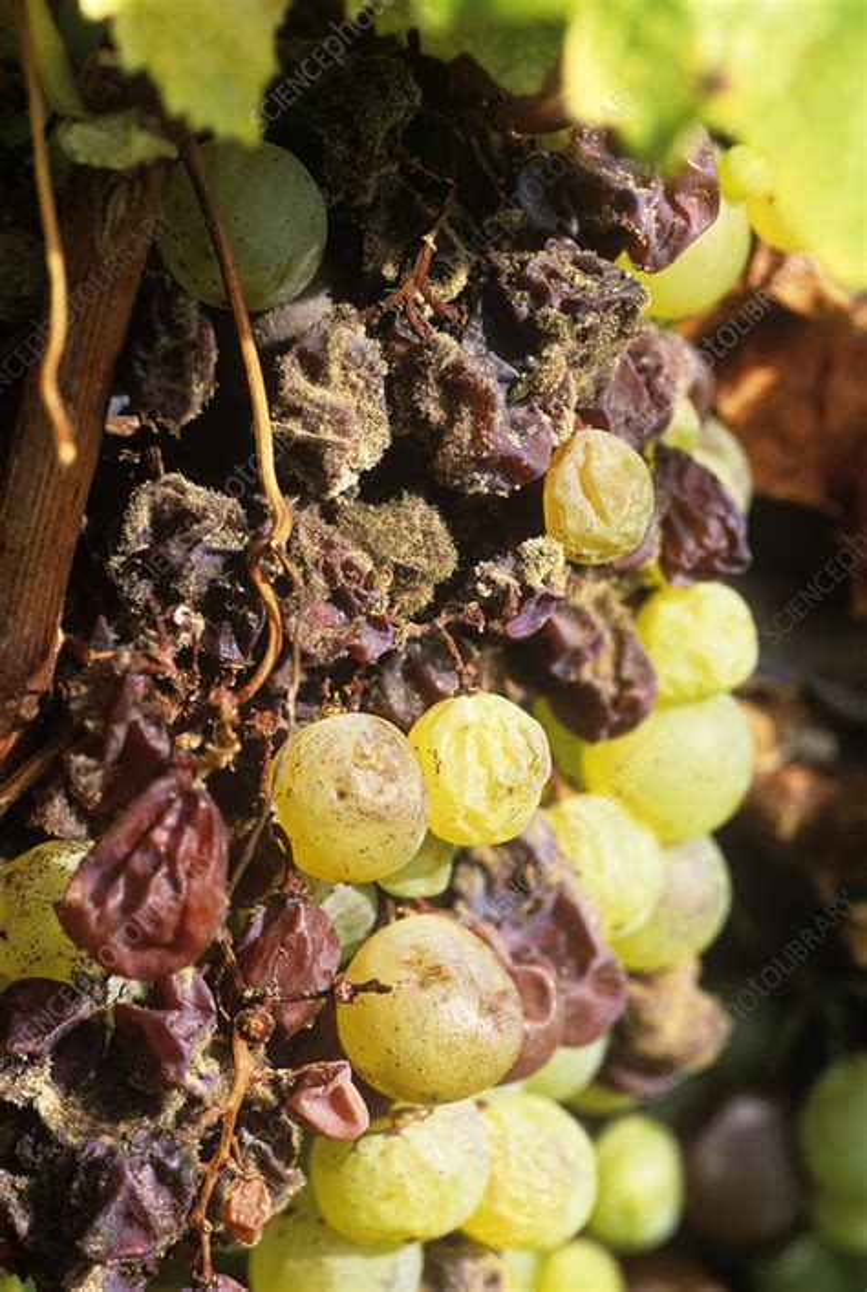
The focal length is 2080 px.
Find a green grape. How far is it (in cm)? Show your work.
Location: (430, 1012)
Edge pixels: (403, 919), (458, 1098)
Apparent size = sqrt((458 - 403)^2 + (1098 - 919)^2) = 187 px
Physical size ≈ 1.5 cm
Depth = focal length * physical size / apparent size = 2080 * 1.5 / 187 = 16.7 cm
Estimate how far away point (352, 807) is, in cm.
16.6
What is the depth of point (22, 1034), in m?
0.167
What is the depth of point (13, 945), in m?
0.170
